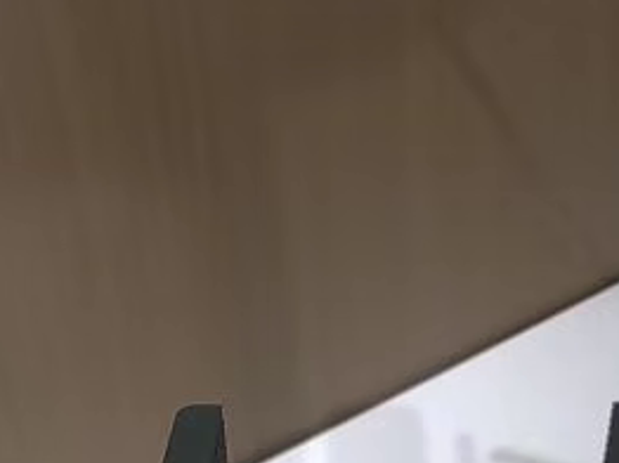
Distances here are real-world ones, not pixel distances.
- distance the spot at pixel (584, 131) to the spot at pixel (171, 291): 259 millimetres.
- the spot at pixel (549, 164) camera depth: 513 millimetres.
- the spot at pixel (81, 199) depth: 361 millimetres.
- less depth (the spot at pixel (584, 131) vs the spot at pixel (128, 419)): The spot at pixel (128, 419).
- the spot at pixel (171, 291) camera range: 402 millimetres.
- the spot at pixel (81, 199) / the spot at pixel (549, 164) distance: 269 millimetres.
